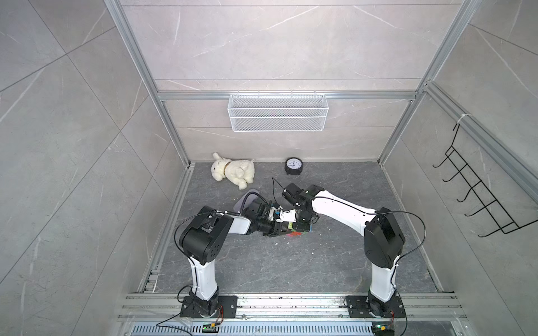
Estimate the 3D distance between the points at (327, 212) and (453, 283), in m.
0.645
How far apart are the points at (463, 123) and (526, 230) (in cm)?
36.5
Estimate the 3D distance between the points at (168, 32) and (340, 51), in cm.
66.3
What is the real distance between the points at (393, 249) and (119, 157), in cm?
92.6
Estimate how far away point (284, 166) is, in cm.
117.6
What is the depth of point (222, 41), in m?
0.784
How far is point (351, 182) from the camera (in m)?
1.134
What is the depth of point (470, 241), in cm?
72.3
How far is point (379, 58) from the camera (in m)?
0.832
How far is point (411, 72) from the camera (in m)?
0.873
